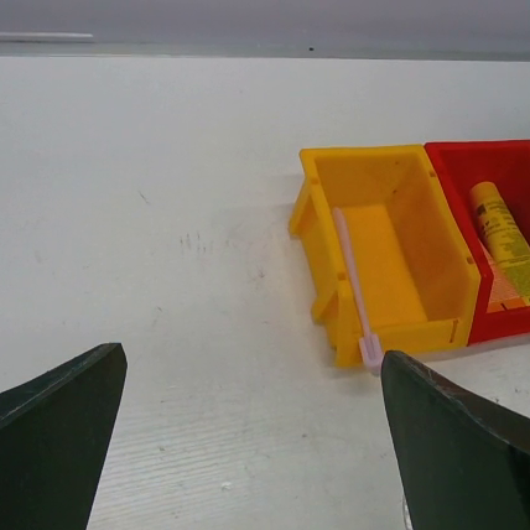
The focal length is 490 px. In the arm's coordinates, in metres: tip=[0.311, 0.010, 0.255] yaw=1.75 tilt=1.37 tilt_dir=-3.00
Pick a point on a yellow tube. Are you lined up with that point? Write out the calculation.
Yellow tube: pixel (505, 242)
Going straight down, the gripper lands at: (207, 472)
Offset right in the picture ≈ 0.264 m
Offset up in the picture ≈ 0.210 m
Picture right, in the arm's axes = (cos(yaw), sin(yaw)) = (cos(1.75), sin(1.75)) = (-0.178, 0.984)
Picture up, in the arm's axes = (-sin(yaw), cos(yaw)) = (-0.984, -0.178)
Move = offset right × picture right + offset up × picture up = 0.264 × (-0.178, 0.984) + 0.210 × (-0.984, -0.178) = (-0.254, 0.222) m
Goal = tip + move = (0.311, 0.010) + (-0.254, 0.222) = (0.057, 0.232) m
Length of the move = √((-0.254)² + 0.222²) = 0.337 m
Lined up (within 0.02 m)? 0.337 ≥ 0.02, so no
